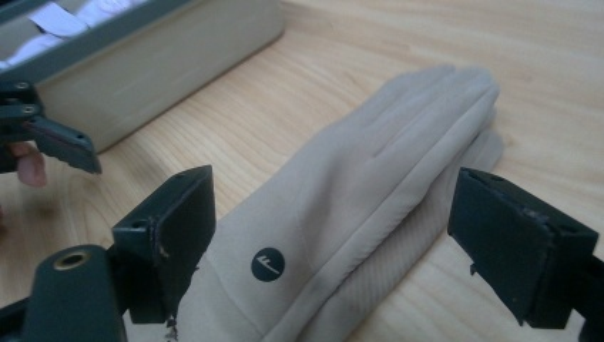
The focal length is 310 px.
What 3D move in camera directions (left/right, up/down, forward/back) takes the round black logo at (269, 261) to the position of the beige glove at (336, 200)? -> 3.3 cm to the right; 2.6 cm up; 1.9 cm forward
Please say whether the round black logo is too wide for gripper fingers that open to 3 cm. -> No
